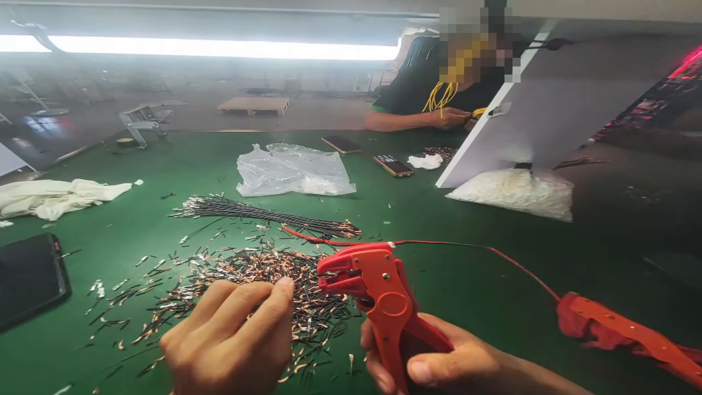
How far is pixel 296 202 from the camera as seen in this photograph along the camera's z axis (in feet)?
1.40

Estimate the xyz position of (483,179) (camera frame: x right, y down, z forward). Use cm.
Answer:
(25.8, -4.9, 47.8)

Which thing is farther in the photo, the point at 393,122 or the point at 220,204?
the point at 393,122

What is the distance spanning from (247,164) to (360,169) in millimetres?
288

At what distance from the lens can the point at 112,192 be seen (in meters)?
0.36

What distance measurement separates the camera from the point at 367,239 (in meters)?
0.37

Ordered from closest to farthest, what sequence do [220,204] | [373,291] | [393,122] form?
1. [373,291]
2. [220,204]
3. [393,122]

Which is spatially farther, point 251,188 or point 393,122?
point 393,122

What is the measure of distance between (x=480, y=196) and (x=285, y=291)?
447 mm

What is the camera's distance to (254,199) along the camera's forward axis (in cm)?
42.1

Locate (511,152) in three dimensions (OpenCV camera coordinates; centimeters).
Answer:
(29.8, -11.6, 46.3)

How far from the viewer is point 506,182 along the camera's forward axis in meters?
0.45

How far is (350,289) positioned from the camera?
7.05 inches

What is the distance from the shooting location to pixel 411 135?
82.9 cm

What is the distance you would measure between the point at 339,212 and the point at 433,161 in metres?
0.36

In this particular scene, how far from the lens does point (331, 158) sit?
1.887ft

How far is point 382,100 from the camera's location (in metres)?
0.84

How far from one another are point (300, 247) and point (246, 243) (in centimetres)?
8.7

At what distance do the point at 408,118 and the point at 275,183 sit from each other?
0.59 meters

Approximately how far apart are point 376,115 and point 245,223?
747 millimetres

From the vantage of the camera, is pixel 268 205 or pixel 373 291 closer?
pixel 373 291

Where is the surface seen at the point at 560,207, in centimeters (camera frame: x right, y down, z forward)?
(37.0, 2.3, 45.9)

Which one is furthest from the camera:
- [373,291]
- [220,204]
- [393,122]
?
[393,122]
